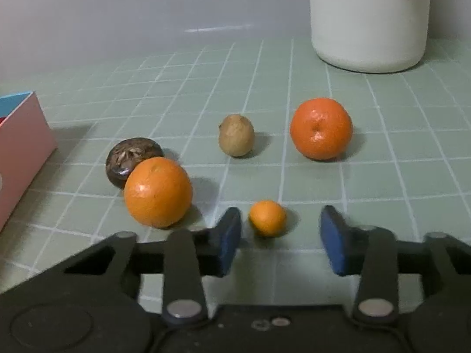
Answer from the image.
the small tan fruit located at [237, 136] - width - 0.022 m
